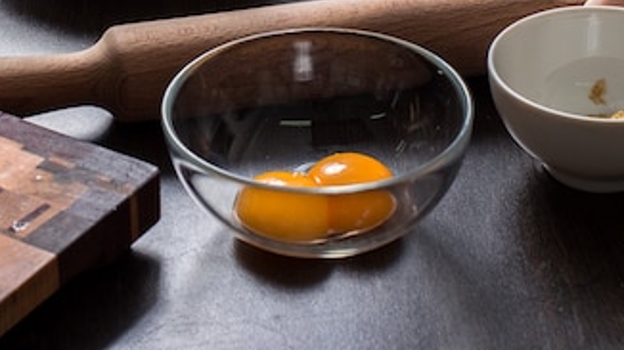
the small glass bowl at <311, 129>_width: 0.16 m
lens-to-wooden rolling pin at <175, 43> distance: 1.28 m
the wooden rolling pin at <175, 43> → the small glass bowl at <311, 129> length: 0.09 m
